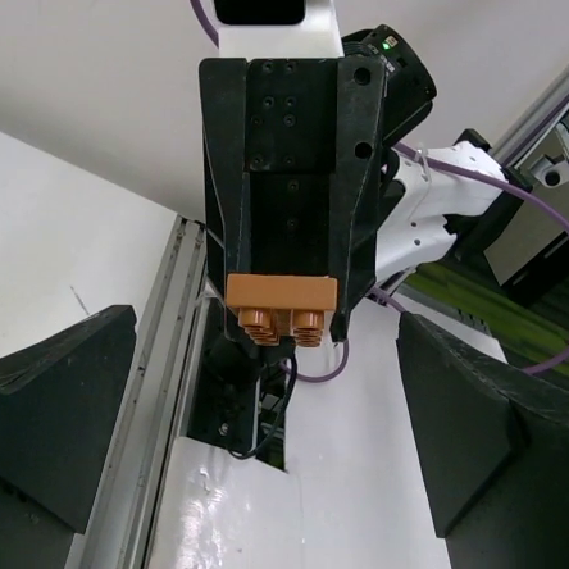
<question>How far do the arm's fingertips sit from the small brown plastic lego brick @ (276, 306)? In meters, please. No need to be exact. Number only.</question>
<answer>0.01</answer>
